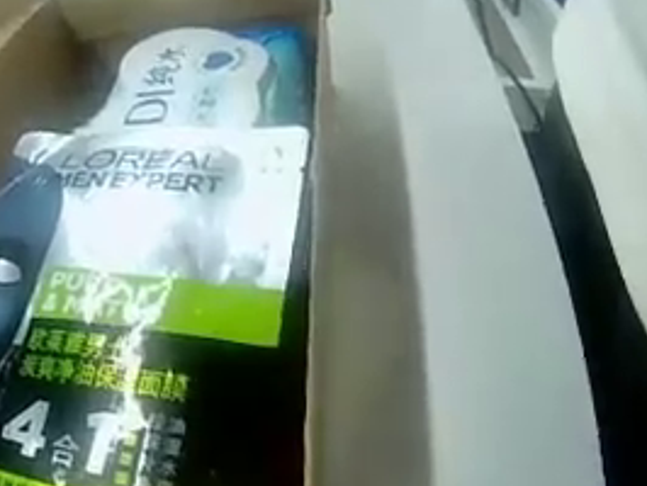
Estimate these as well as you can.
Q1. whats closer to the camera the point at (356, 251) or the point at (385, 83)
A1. the point at (356, 251)

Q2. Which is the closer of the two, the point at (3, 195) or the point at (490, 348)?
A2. the point at (3, 195)

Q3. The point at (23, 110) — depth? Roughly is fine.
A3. 21 cm

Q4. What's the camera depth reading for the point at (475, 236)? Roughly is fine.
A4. 23 cm

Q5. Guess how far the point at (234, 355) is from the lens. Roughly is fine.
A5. 13 cm

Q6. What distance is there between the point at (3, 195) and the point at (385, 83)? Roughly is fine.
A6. 22 cm

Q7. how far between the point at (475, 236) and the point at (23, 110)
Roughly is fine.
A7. 22 cm

